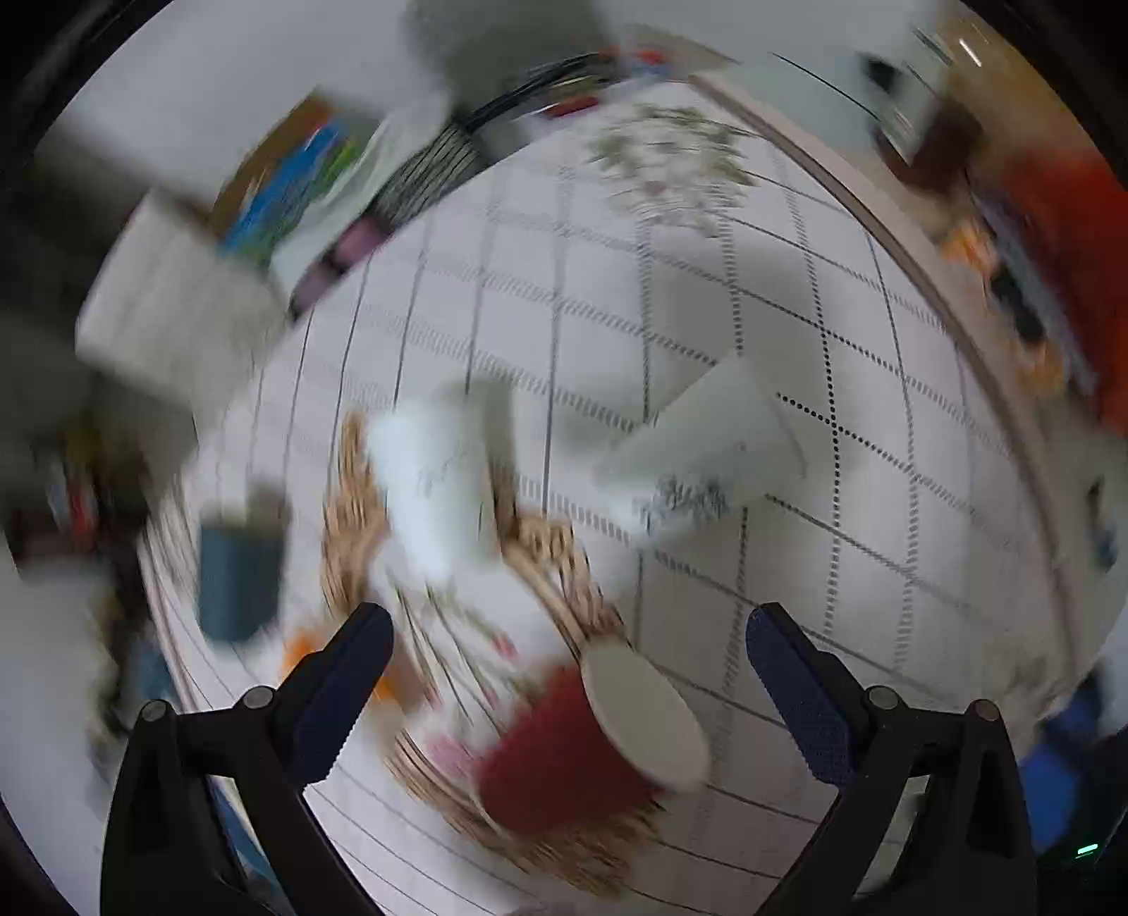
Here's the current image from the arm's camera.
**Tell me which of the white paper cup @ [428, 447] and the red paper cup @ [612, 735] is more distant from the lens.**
The white paper cup.

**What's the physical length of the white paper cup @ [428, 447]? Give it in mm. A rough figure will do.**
~91mm.

